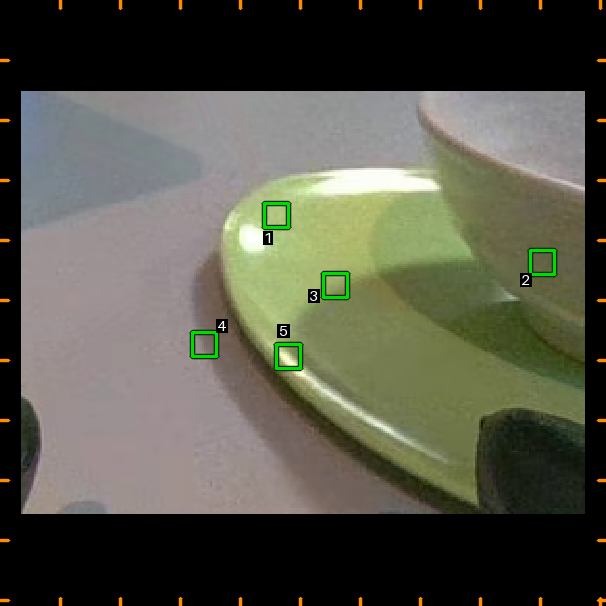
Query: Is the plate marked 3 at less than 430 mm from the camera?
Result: Yes
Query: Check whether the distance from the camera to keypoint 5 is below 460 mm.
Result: Yes
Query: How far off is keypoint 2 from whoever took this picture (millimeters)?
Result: Relative to the camera, keypoint 2 sits at a depth of 177 mm.
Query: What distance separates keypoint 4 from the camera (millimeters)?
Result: From where the picture was taken, keypoint 4 is about 205 mm away.
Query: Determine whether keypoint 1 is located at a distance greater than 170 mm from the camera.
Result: Yes
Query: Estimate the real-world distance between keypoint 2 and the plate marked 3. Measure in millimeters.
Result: The distance from keypoint 2 to the plate marked 3 is 71 mm.
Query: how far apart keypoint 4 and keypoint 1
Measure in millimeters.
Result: Keypoint 4 and keypoint 1 are 68 mm apart.
